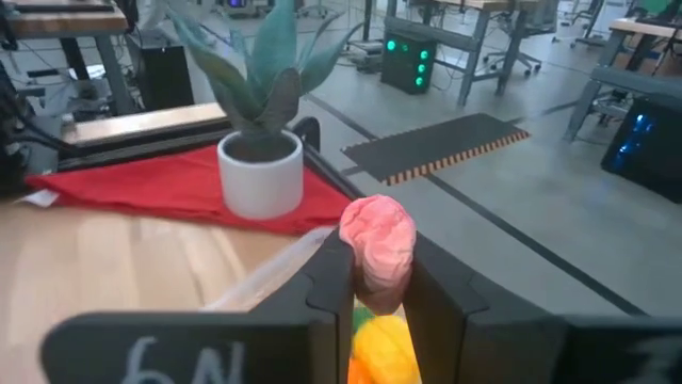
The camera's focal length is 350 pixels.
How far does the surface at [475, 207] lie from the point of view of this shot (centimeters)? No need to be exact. 186
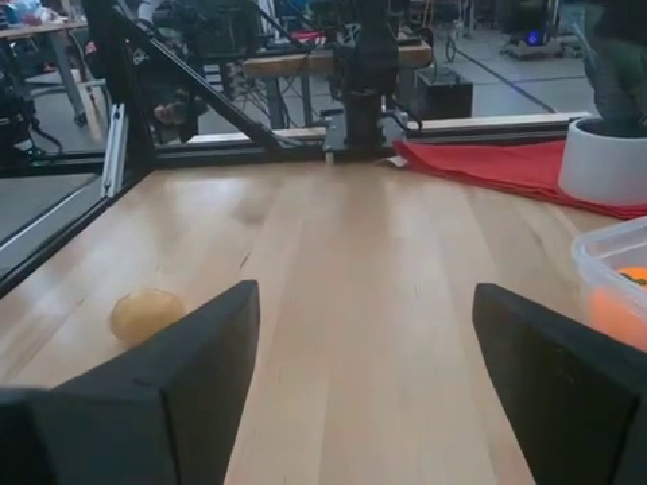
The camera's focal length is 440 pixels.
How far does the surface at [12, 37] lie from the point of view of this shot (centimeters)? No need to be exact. 357
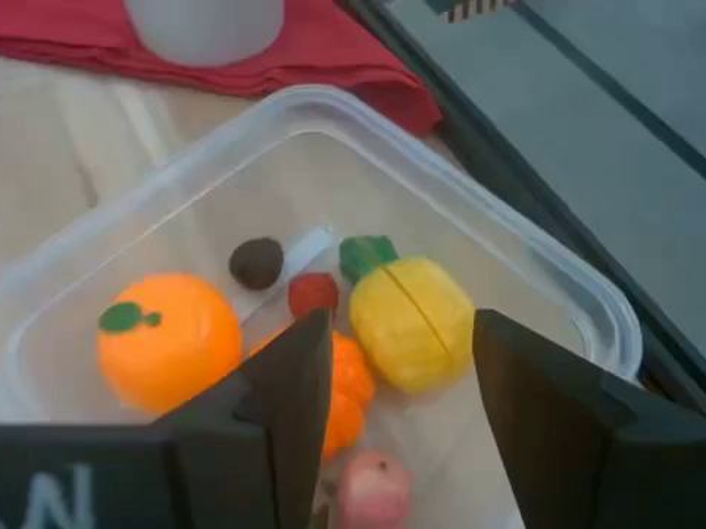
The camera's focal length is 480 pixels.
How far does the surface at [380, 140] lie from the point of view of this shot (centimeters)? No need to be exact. 20
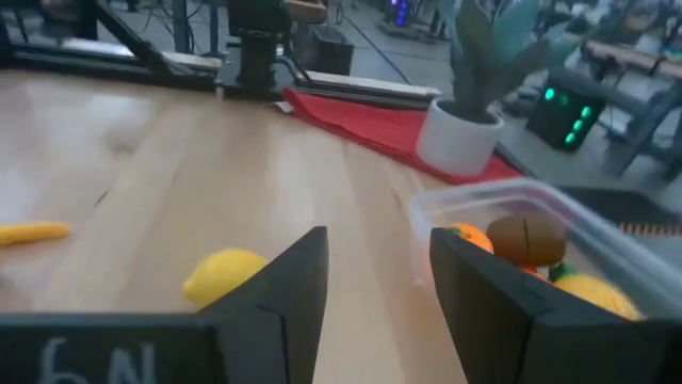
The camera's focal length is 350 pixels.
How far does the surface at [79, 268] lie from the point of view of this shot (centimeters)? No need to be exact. 25
